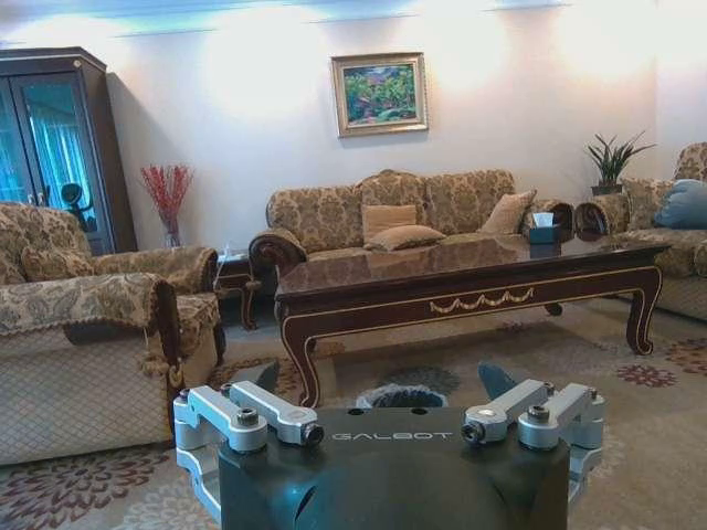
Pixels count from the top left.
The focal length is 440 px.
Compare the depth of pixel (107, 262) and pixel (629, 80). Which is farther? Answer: pixel (629, 80)
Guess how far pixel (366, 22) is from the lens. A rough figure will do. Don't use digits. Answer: three hundred sixty-three centimetres
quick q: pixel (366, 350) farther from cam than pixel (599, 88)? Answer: no
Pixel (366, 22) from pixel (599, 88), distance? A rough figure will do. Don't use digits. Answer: two hundred twenty centimetres
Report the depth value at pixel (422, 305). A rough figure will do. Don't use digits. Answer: one hundred eighty centimetres
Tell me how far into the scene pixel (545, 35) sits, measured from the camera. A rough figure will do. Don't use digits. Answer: three hundred eighty-two centimetres
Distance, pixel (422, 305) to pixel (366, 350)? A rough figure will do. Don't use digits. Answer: seventy-four centimetres
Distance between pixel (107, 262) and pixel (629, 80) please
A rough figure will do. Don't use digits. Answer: four hundred fifty-one centimetres
